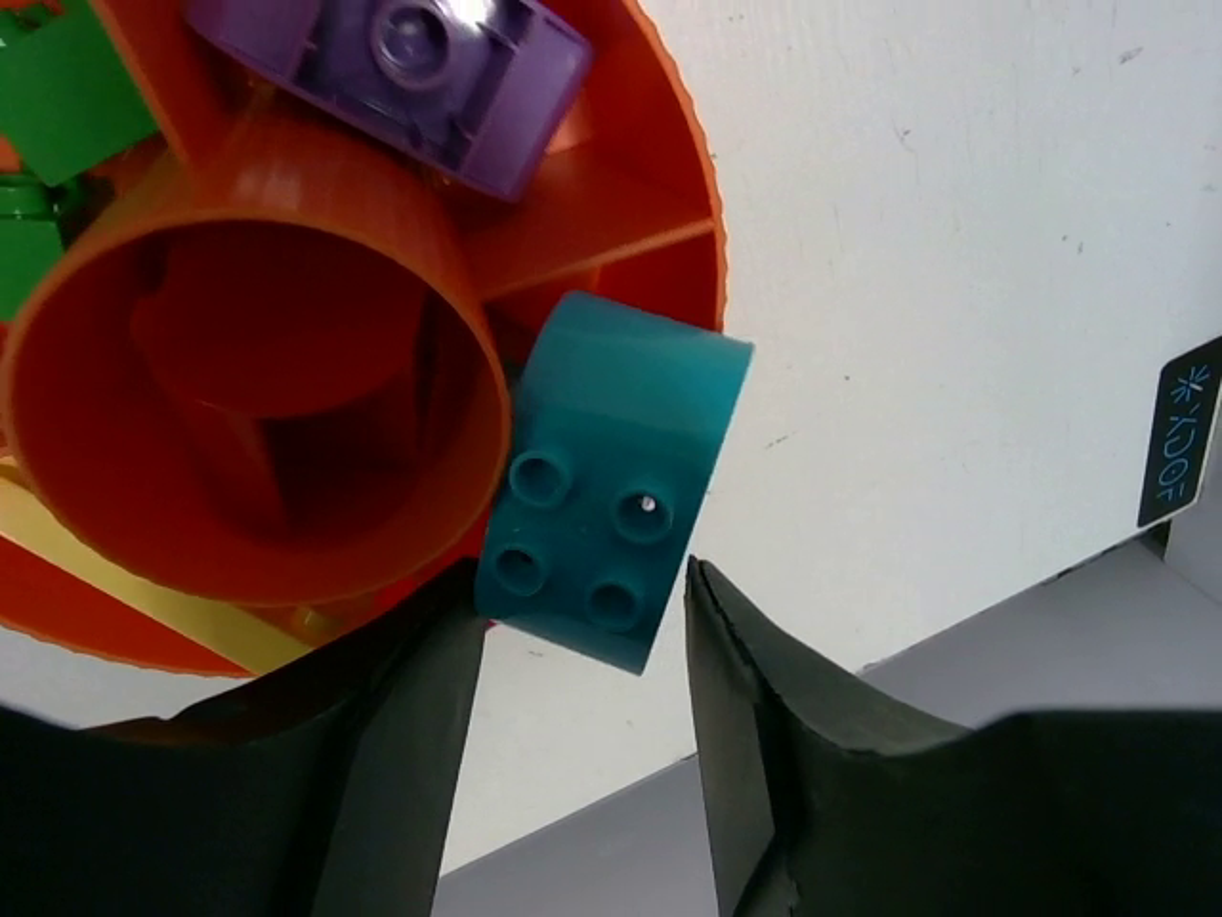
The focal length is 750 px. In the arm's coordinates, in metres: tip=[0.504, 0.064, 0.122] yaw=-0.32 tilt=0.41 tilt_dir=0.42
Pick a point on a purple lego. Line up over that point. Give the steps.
Purple lego: at (464, 85)
Going straight down, the gripper lands at: (579, 553)
Error right in the image: about -0.011 m
Error up in the image: about 0.081 m
Image right, in the arm's axes = (cos(yaw), sin(yaw)) = (cos(-0.32), sin(-0.32)) = (0.949, -0.315)
Image up, in the arm's axes = (-sin(yaw), cos(yaw)) = (0.315, 0.949)
Move = error right * image right + error up * image up = -0.011 * (0.949, -0.315) + 0.081 * (0.315, 0.949) = (0.015, 0.080) m
New position = tip + move = (0.504, 0.064) + (0.015, 0.080) = (0.519, 0.144) m
Length of the move = sqrt(0.015^2 + 0.080^2) = 0.081 m
Lined up to begin with (within 0.02 m)? 0.081 >= 0.02, so no
